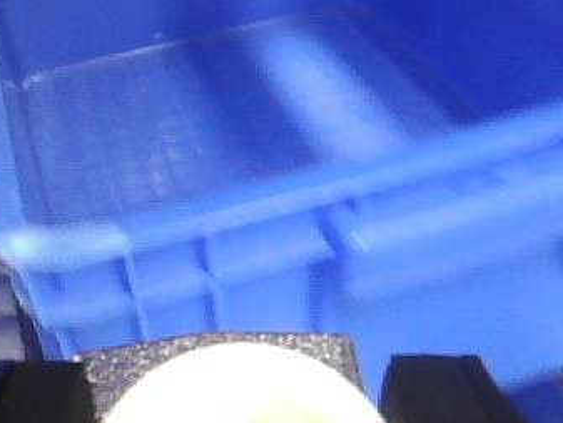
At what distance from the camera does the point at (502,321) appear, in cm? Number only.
36.0
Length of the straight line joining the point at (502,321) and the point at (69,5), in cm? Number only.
40.4
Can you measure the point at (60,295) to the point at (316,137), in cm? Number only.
30.6
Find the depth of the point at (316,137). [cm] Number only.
54.3
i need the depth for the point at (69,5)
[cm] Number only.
60.4
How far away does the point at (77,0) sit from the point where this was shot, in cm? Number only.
60.3
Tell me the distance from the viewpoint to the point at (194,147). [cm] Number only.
55.8
